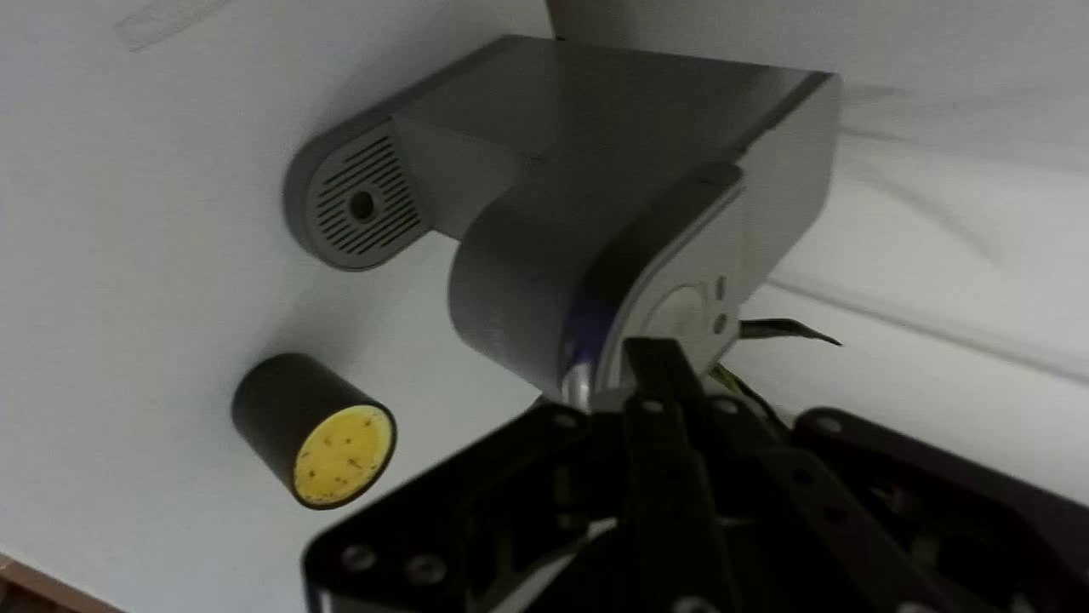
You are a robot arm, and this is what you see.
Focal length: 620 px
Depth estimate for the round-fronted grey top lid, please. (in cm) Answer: 33.4
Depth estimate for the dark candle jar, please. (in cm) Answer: 43.5
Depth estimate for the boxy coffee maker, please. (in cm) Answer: 36.6
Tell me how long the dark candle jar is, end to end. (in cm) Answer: 12.4
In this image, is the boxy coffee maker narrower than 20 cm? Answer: no
